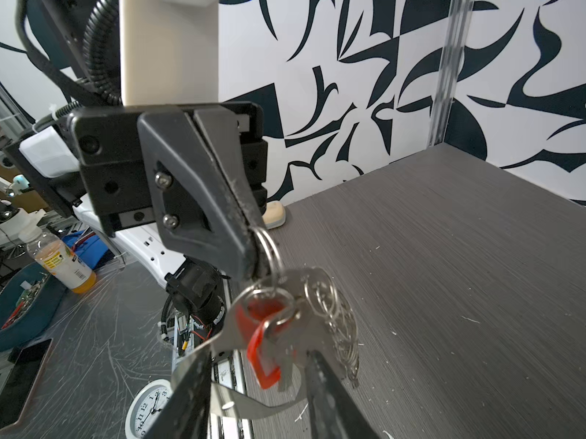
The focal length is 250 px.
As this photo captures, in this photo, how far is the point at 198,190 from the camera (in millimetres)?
87

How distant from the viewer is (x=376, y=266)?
52.5cm

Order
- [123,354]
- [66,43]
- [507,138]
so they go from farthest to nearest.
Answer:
1. [507,138]
2. [123,354]
3. [66,43]

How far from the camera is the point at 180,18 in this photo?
100 mm

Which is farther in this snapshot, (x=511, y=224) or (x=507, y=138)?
(x=507, y=138)

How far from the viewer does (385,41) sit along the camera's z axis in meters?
0.65

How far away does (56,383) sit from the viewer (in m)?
0.43

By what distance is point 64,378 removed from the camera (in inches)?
17.08

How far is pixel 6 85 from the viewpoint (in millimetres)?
414

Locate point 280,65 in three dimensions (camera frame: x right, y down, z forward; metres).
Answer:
(-0.035, -0.342, 0.586)

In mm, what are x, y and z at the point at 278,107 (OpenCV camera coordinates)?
(-42, -271, 637)

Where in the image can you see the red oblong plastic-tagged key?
(262, 342)

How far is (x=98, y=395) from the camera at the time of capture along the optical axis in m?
0.41

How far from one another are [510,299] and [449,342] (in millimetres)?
128

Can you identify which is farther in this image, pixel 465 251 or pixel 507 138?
pixel 507 138

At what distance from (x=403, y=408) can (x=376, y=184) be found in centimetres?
50.1

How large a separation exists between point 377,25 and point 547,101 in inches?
15.00

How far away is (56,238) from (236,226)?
2.426ft
